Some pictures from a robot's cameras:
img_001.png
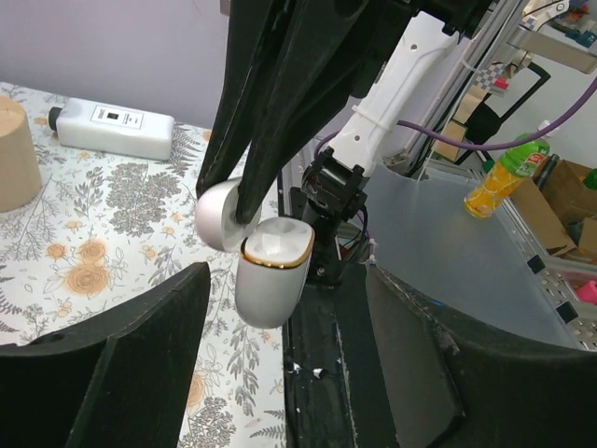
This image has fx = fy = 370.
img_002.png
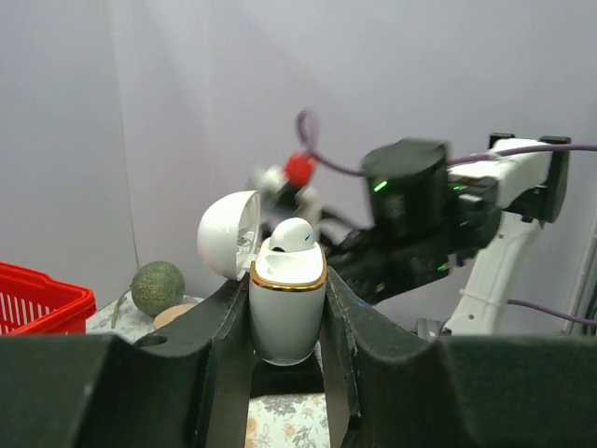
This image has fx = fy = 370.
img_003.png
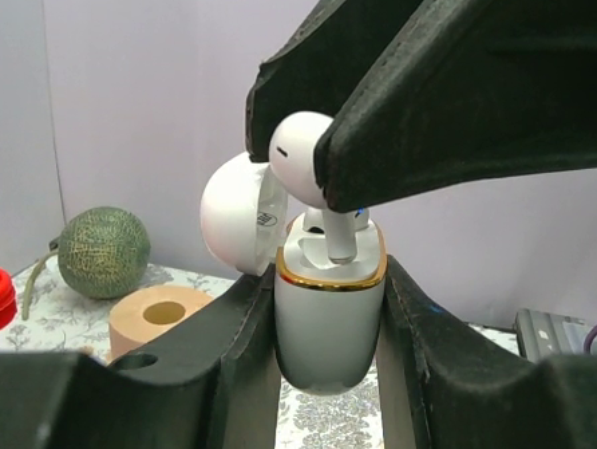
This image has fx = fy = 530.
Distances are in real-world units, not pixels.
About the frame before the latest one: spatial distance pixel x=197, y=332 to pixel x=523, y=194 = 53.0 cm
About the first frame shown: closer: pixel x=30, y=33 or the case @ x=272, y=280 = the case @ x=272, y=280
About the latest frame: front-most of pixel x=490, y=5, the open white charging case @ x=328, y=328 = pixel x=490, y=5
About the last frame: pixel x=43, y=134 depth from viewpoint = 81.9 cm
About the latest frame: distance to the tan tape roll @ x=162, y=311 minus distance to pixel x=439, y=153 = 46.0 cm
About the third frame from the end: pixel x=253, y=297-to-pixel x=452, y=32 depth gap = 28.1 cm
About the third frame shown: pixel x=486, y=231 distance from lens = 72.5 cm
